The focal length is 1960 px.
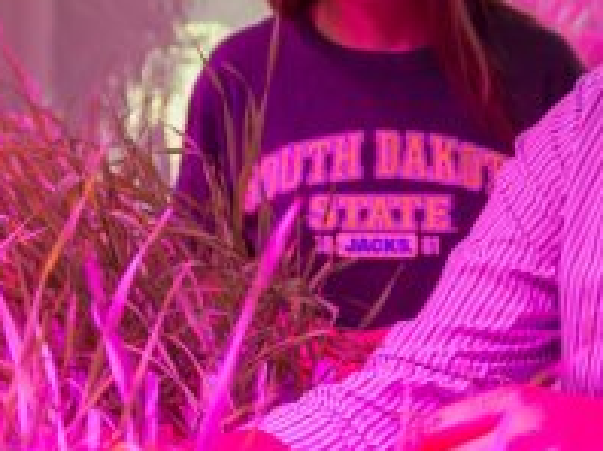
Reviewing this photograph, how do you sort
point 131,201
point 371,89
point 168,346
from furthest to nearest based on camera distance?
point 371,89, point 131,201, point 168,346

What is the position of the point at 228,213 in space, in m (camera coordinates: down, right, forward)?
(-0.01, -0.05, 1.26)

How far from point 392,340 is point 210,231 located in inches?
5.4

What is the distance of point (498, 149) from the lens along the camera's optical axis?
1908 millimetres

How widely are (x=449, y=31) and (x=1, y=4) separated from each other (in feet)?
9.70

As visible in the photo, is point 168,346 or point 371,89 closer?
point 168,346

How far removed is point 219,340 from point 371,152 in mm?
915

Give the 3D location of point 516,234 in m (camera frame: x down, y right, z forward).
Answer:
(0.01, 0.15, 1.36)

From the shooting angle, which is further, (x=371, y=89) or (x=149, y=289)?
(x=371, y=89)

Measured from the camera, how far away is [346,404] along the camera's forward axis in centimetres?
110

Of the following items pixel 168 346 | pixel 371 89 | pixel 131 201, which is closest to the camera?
pixel 168 346

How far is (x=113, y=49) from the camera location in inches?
175

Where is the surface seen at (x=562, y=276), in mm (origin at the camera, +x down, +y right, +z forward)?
(35, 176, 1322)

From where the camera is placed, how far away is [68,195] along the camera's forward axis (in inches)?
45.2

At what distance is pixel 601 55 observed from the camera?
245cm

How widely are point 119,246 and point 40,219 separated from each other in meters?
0.05

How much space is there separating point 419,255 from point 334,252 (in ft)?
0.43

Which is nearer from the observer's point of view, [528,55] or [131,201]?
[131,201]

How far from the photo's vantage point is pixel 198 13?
4054 millimetres

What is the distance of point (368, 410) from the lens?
1.11m

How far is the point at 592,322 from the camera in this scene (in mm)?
1288

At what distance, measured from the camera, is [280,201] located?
5.99 ft

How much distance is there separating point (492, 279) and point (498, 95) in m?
0.59
